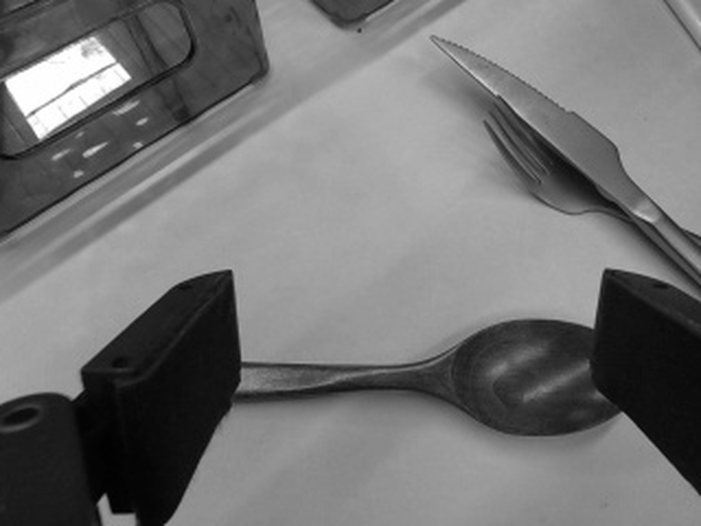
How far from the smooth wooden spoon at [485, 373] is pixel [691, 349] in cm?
Around 10.3 cm.
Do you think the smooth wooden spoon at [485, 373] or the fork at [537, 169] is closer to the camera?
The smooth wooden spoon, I think.
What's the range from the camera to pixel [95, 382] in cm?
Looks like 6.6 cm.
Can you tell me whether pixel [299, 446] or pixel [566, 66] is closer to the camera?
Pixel [299, 446] is in front.
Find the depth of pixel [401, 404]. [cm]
It's about 17.6 cm away.
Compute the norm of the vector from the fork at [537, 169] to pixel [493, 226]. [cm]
I'd say 3.3 cm.
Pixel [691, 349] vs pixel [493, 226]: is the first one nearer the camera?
Yes
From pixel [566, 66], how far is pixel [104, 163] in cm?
Roughly 22.2 cm in a straight line.
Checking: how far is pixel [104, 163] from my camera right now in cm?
About 20.9 cm from the camera.
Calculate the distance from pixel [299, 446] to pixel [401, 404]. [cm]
Roughly 4.0 cm in a straight line.
